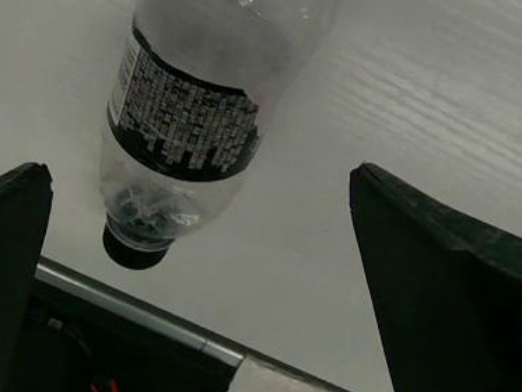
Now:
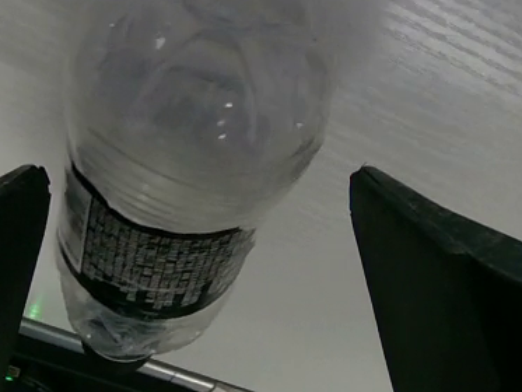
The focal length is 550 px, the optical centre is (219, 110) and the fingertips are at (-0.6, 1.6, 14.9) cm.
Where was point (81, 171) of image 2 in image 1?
[138, 26]
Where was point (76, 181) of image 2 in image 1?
[132, 38]
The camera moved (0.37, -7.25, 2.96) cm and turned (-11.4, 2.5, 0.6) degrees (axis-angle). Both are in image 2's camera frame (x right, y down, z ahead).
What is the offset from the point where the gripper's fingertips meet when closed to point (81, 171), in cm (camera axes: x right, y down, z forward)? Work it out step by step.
Match in image 1: (138, 26)
Lens distortion: small
Corrected for the turn = (138, 26) rotated by (11.4, -2.5, -0.6) degrees = (107, -91)
Disparity in y = -91 - 171 = -262 px
Pixels from centre = -91 - 110 = -201 px
Depth = (focal length · move down - pixels from centre · move ahead) / disparity = (550 · (-7.25) - (-201) · 2.96) / (-262) = (-3987.5 - (-594.96)) / (-262) = -3392.54 / (-262) = 12.9 cm
Right of the camera = (x - centre x) · depth / focal length = (81 - 219) · 12.9 / 550 = -3.2 cm
Down from the camera = (y - centre y) · depth / focal length = (171 - 110) · 12.9 / 550 = 1.4 cm
From the fingertips = (right, down, depth) - fingertips = (-3.2, 1.4, 12.9) - (-0.6, 1.6, 14.9) = (-2.6, -0.2, -2.0) cm
Would the fingertips close on that exact spot? maybe
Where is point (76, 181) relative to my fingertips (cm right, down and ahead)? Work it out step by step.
Match in image 1: (132, 38)
Lens distortion: small
Corrected for the turn = (132, 38) rotated by (11.4, -2.5, -0.6) degrees = (101, -78)
Disparity in y = -78 - 181 = -259 px
Pixels from centre = -78 - 110 = -188 px
Depth = (focal length · move down - pixels from centre · move ahead) / disparity = (550 · (-7.25) - (-188) · 2.96) / (-259) = (-3987.5 - (-556.48)) / (-259) = -3431.02 / (-259) = 13.2 cm
Right of the camera = (x - centre x) · depth / focal length = (76 - 219) · 13.2 / 550 = -3.4 cm
Down from the camera = (y - centre y) · depth / focal length = (181 - 110) · 13.2 / 550 = 1.7 cm
From the fingertips = (right, down, depth) - fingertips = (-3.4, 1.7, 13.2) - (-0.6, 1.6, 14.9) = (-2.8, 0.1, -1.7) cm
Would the fingertips close on that exact spot? maybe
